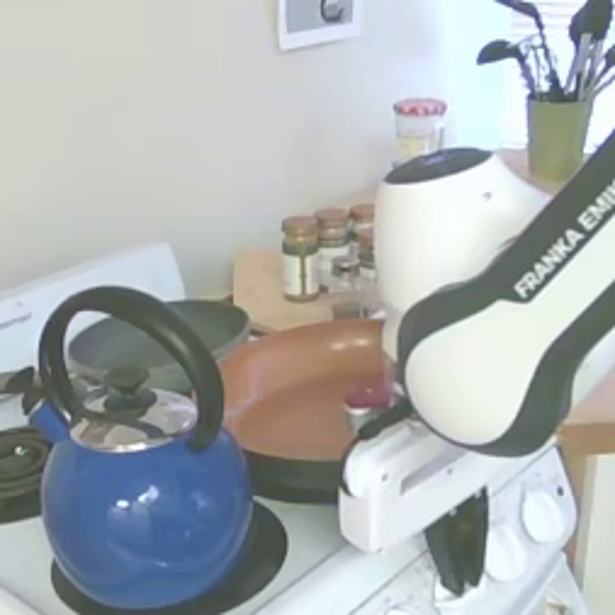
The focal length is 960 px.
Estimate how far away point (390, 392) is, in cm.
66.2
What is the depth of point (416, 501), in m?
0.66
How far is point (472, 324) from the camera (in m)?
0.48
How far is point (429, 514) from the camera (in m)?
0.67
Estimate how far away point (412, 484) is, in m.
0.65
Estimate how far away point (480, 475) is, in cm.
69.3
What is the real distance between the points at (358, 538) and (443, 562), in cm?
11.9
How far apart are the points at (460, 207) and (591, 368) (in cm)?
12.6
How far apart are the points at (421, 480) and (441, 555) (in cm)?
10.7
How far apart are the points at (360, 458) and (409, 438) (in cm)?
3.7
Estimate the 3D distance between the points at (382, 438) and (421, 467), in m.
0.04
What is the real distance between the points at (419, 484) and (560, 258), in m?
0.26
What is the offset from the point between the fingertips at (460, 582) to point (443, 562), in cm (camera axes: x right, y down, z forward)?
-1.7, -1.9, -1.6
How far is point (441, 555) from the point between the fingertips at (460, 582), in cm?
3.8
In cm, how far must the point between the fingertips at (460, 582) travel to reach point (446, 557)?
3.9
